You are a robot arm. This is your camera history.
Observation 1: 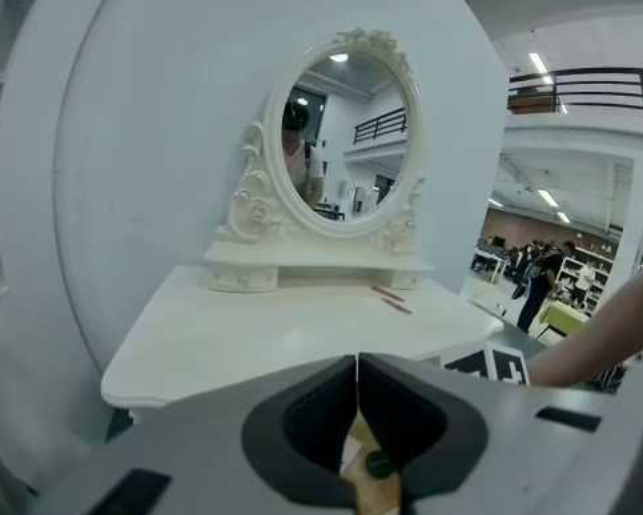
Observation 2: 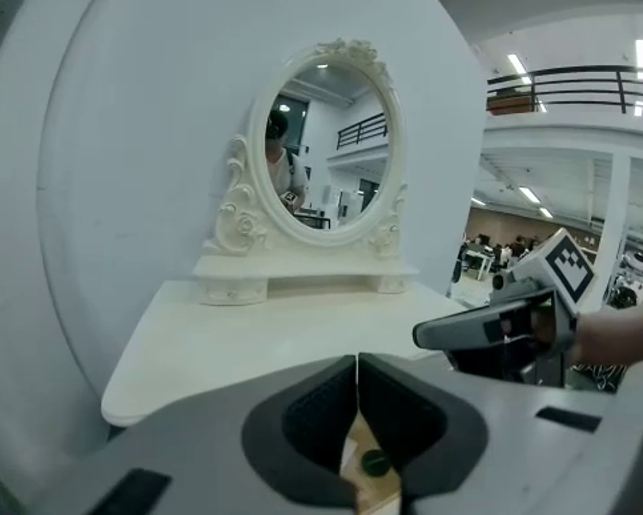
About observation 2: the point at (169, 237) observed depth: 540 mm
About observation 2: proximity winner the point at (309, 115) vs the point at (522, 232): The point at (309, 115)
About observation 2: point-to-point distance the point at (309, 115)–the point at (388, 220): 469 mm
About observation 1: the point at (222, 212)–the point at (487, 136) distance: 1258 mm
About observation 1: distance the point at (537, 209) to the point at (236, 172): 6007 mm
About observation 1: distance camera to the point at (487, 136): 731 mm
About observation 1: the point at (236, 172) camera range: 544 mm
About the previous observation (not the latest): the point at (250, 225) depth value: 564 mm
